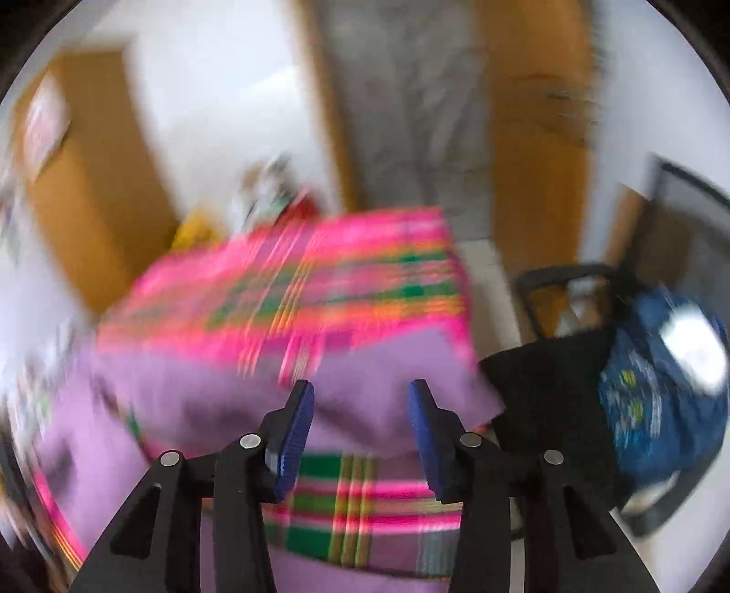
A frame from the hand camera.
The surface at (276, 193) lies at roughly 118.8 cm from the camera.
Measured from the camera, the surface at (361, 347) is 27.0 cm away.
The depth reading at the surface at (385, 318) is 29.7 cm.
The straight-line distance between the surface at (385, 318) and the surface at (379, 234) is 20.6 cm.
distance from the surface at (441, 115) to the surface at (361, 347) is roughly 146.0 cm
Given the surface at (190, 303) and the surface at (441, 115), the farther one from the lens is the surface at (441, 115).
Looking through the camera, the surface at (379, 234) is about 45.2 cm away.
